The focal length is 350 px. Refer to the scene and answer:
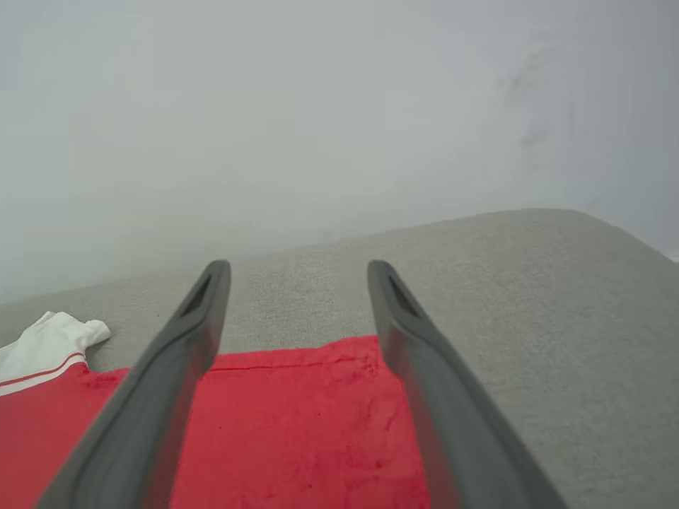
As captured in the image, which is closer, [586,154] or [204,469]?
[204,469]

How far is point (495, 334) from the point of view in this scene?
277mm

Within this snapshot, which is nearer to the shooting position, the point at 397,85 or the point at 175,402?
the point at 175,402

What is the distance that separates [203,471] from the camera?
0.207 metres

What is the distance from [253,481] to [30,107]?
0.641 metres

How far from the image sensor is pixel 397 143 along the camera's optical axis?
1.861ft

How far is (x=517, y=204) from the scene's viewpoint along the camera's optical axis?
64.1 cm

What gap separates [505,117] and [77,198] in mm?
732

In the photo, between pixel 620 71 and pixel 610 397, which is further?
pixel 620 71

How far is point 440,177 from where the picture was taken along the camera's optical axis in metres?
0.604

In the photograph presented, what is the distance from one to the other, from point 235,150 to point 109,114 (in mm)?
205

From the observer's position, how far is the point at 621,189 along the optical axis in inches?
25.37

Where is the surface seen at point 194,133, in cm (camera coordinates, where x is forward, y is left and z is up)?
(52.6, 23.0, 19.4)

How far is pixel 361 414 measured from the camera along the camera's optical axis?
22.7cm

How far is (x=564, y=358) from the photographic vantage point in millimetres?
254

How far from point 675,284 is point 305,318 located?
0.311 meters

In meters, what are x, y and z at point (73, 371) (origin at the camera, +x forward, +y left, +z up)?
(0.290, 0.245, -0.109)
